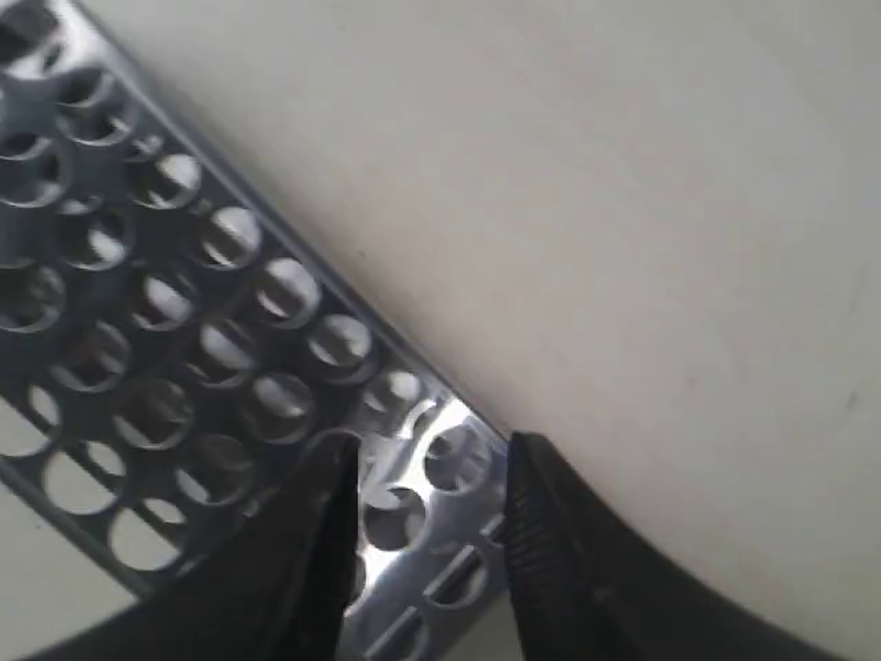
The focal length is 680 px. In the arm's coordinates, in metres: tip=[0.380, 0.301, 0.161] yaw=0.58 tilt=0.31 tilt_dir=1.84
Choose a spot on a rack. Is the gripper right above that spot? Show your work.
Rack: at (208, 305)
Where the gripper would land: (403, 382)
Gap right in the image ≈ -0.059 m
Gap up in the image ≈ 0.023 m
Image right, in the arm's axes = (cos(yaw), sin(yaw)) = (cos(0.58), sin(0.58)) = (0.836, 0.548)
Image up, in the arm's axes = (-sin(yaw), cos(yaw)) = (-0.548, 0.836)
Move = gap right × image right + gap up × image up = -0.059 × (0.836, 0.548) + 0.023 × (-0.548, 0.836) = (-0.062, -0.013) m
Target = tip + move = (0.380, 0.301) + (-0.062, -0.013) = (0.318, 0.288) m
Distance to move = √((-0.062)² + (-0.013)²) = 0.063 m
Lined up (within 0.02 m)? 0.063 ≥ 0.02, so no
